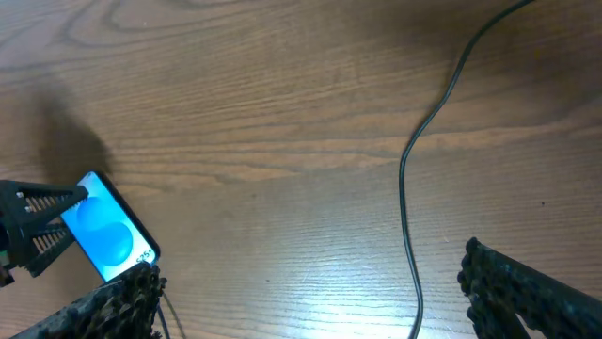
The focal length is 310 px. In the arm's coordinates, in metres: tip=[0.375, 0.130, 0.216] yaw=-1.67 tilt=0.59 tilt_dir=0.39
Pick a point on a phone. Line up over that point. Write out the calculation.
Phone: at (114, 238)
Where the gripper would land: (365, 221)
Error right in the picture ~ -0.317 m
Error up in the picture ~ -0.033 m
Picture right, in the arm's axes = (cos(yaw), sin(yaw)) = (cos(-1.67), sin(-1.67)) = (-0.099, -0.995)
Picture up, in the arm's axes = (-sin(yaw), cos(yaw)) = (0.995, -0.099)
Move = error right * picture right + error up * picture up = -0.317 * (-0.099, -0.995) + (-0.033) * (0.995, -0.099) = (-0.001, 0.319) m
Target = tip + move = (0.375, 0.130) + (-0.001, 0.319) = (0.374, 0.449) m
Length of the move = sqrt((-0.001)**2 + 0.319**2) = 0.319 m
Lined up before the move (within 0.02 m)? 0.319 >= 0.02, so no
